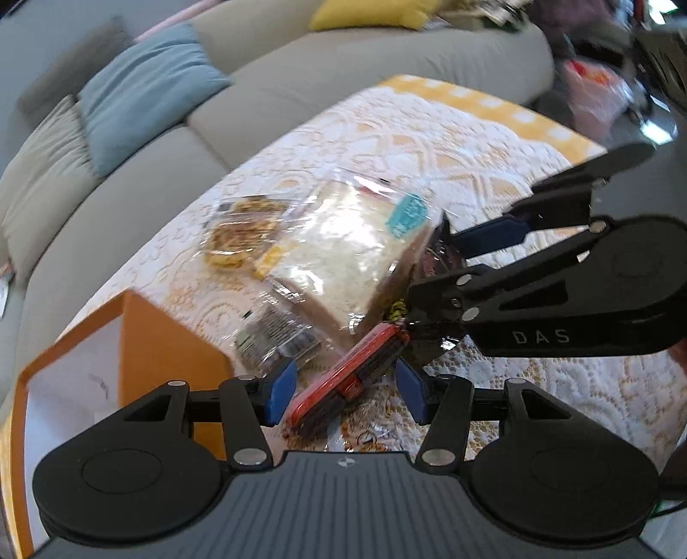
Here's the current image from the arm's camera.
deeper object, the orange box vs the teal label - the teal label
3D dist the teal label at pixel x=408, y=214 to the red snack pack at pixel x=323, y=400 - 5.8 inches
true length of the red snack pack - 3.3 inches
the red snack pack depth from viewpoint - 6.6 inches
